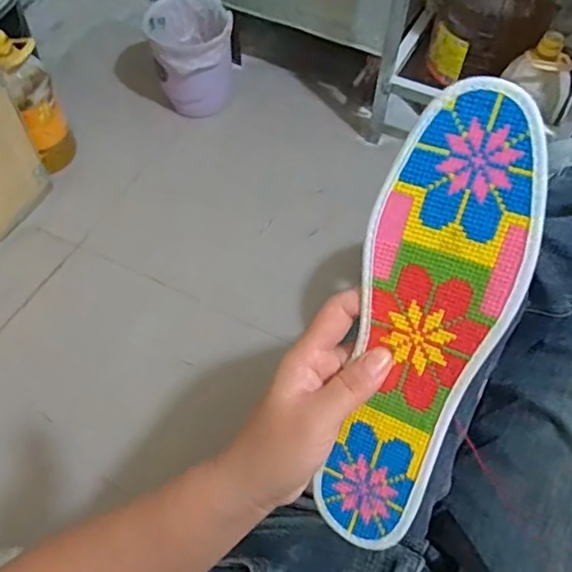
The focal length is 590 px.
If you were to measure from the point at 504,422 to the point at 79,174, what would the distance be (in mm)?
1195

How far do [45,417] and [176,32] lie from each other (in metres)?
1.01

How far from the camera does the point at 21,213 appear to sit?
1378 mm

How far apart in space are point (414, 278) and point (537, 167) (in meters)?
0.08

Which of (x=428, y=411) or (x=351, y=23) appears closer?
(x=428, y=411)

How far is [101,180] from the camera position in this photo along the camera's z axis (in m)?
1.41

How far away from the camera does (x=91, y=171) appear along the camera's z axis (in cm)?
144.0

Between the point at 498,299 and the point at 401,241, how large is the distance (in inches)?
2.15

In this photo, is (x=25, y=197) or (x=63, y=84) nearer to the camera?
(x=25, y=197)

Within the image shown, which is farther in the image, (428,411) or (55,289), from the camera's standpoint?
(55,289)

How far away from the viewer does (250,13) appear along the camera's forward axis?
59.49 inches

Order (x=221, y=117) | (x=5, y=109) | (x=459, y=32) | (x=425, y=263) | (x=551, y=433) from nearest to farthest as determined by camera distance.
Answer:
(x=425, y=263), (x=551, y=433), (x=5, y=109), (x=459, y=32), (x=221, y=117)

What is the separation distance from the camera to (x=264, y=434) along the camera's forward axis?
30.5cm

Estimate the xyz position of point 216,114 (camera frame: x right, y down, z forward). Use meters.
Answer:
(-0.186, -0.457, 1.576)

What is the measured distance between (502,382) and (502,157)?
41.6cm

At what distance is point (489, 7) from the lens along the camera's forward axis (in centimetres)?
126.8

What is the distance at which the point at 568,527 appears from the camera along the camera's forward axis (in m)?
0.52

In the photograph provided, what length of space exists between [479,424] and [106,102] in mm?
1352

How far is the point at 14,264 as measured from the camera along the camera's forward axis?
1.33 meters

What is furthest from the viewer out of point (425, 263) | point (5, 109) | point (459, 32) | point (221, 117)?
point (221, 117)

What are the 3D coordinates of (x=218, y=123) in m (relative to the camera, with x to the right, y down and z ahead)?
(-0.176, -0.425, 1.539)

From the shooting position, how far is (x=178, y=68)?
4.728 feet

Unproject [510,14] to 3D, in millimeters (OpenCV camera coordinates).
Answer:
(484, -585, 1281)
